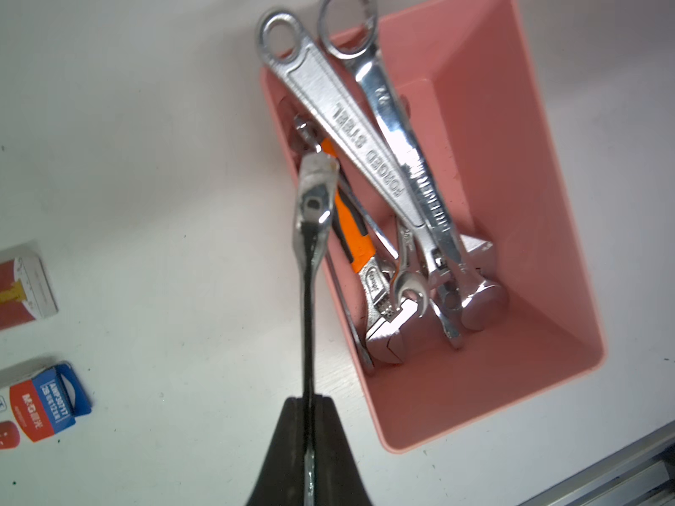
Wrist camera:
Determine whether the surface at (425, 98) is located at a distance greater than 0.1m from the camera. Yes
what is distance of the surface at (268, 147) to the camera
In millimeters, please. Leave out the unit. 239
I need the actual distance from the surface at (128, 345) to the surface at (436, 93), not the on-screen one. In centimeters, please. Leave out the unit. 33.7
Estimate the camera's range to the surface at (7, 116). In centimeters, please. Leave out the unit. 21.4
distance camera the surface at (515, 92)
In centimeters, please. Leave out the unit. 19.6
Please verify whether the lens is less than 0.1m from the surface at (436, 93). No
